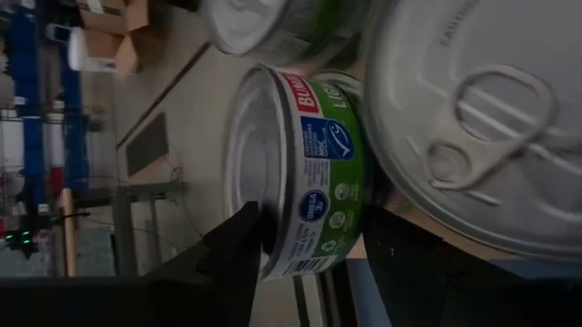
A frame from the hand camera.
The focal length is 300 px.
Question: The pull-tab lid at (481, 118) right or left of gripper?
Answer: right

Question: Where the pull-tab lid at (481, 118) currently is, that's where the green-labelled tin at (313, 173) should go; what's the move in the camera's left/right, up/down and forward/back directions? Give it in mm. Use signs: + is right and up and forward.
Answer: (41, 14, -18)

